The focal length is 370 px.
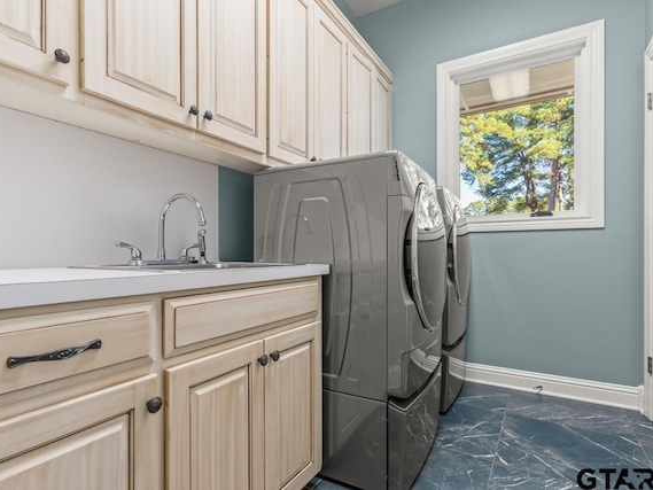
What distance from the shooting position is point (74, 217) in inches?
49.9

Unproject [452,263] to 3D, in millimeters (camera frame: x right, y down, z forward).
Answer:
(727, 106, 2131)

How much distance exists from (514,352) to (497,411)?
531 millimetres

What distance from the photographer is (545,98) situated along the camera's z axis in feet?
8.73

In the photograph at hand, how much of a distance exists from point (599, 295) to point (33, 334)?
2.84 metres

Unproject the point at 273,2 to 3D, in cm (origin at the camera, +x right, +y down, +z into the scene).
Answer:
(-24, -110, 167)

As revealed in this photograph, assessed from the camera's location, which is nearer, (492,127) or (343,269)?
(343,269)

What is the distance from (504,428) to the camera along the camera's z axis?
78.8 inches

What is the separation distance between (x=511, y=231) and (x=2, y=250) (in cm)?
274

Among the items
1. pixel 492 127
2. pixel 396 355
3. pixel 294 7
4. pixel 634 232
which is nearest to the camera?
pixel 396 355

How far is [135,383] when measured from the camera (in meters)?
0.81

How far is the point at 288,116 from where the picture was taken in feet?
5.86

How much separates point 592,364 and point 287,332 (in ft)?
7.15

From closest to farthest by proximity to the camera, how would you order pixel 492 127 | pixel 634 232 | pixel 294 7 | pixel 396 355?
1. pixel 396 355
2. pixel 294 7
3. pixel 634 232
4. pixel 492 127

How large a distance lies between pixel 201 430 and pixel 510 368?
234cm

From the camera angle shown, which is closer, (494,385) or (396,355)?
(396,355)

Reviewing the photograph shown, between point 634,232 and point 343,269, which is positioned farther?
point 634,232

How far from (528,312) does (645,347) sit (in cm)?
63

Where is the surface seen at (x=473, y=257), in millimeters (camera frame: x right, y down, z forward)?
(1087, 93, 2739)

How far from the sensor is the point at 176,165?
1.63m

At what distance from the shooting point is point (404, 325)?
140 centimetres

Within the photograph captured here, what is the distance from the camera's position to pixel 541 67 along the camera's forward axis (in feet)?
8.74

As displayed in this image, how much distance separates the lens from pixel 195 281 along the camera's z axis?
3.10 feet
